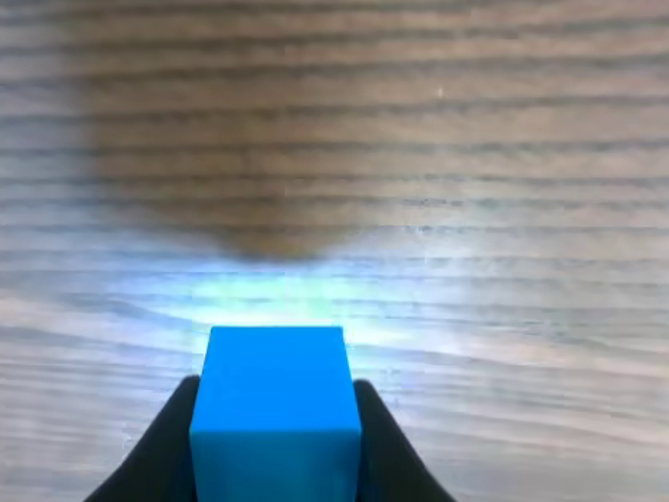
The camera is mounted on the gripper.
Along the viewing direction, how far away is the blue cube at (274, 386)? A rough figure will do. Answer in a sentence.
Along the camera's viewing axis, the blue cube at (274, 386) is 8 cm out.
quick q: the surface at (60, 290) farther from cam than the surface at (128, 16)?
Yes.
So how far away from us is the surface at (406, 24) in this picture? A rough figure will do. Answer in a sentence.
Relative to the camera, the surface at (406, 24) sits at a depth of 12 cm.
